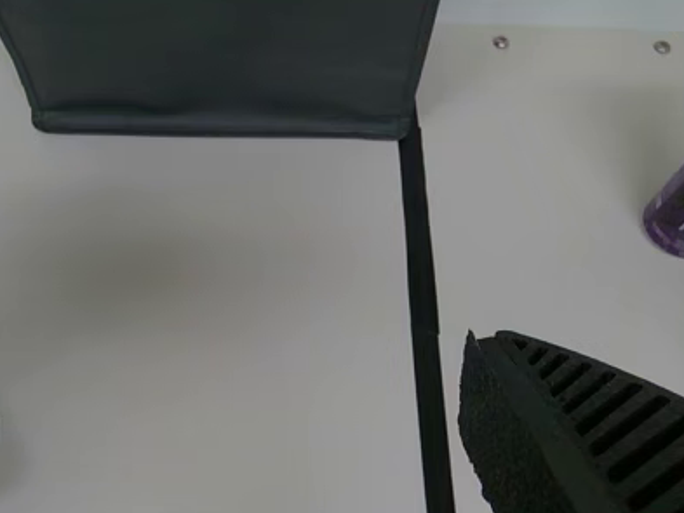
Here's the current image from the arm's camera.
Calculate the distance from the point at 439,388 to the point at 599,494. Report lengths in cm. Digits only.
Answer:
38.8
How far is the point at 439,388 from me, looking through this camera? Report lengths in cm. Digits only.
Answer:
45.8
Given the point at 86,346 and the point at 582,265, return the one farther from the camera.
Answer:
point at 582,265
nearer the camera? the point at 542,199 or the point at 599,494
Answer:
point at 599,494
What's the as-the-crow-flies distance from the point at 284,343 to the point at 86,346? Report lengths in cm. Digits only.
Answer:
13.4
